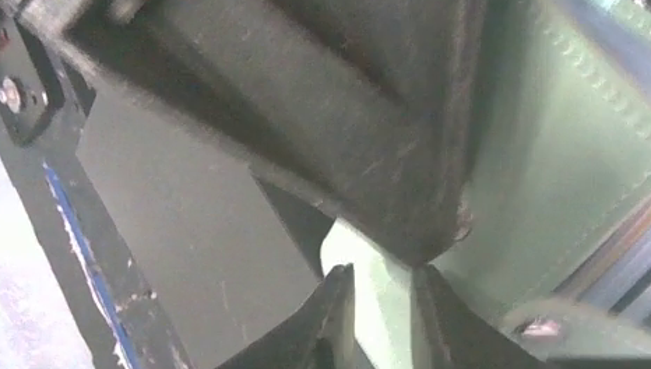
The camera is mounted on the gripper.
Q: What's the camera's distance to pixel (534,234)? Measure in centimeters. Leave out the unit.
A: 12.7
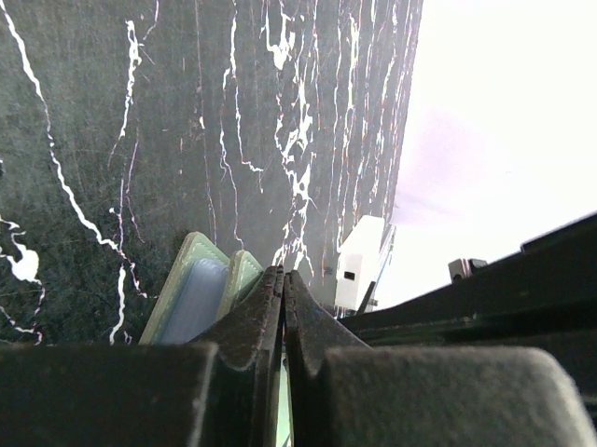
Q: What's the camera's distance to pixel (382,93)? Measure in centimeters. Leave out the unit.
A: 43.2
